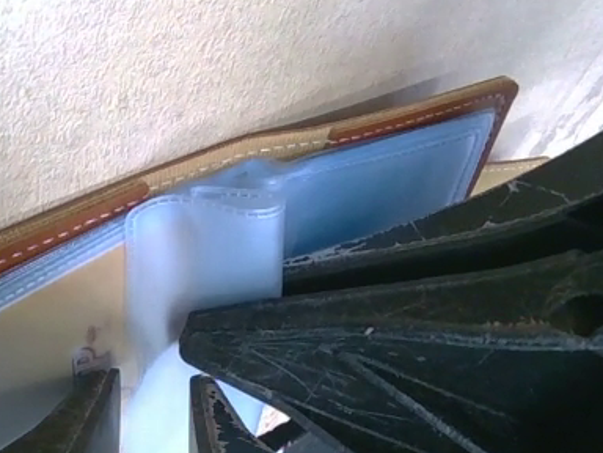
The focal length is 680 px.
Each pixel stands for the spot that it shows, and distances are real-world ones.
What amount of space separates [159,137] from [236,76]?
19 mm

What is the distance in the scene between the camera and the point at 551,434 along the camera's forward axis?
0.139 meters

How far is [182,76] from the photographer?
0.389 ft

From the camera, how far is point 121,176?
121 millimetres

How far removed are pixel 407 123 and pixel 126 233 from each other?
72 millimetres

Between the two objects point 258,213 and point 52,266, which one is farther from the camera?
point 258,213

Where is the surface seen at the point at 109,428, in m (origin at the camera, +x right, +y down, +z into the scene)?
(-0.036, 0.037, 0.119)

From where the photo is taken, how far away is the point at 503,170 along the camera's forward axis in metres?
0.232

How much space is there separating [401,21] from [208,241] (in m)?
0.066

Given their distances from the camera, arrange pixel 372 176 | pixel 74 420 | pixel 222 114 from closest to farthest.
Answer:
1. pixel 74 420
2. pixel 222 114
3. pixel 372 176

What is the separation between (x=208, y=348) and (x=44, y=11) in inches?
3.08

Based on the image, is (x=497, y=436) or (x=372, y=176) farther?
(x=372, y=176)

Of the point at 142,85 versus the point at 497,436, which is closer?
the point at 142,85

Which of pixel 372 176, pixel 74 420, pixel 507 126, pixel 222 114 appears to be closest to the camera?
pixel 74 420

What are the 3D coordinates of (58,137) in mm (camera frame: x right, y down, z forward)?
(-40, -15, 106)

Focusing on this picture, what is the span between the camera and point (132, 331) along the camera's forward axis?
0.461ft

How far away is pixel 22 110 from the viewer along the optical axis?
9.8 centimetres

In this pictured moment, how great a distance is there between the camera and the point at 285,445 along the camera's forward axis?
0.271 meters

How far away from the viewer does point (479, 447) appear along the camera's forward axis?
5.42 inches

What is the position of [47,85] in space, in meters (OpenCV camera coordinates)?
(-0.039, -0.021, 0.099)

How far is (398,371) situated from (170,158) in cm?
6.2

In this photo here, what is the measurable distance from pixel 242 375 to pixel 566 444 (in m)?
0.065

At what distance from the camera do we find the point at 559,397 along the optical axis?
0.136 metres
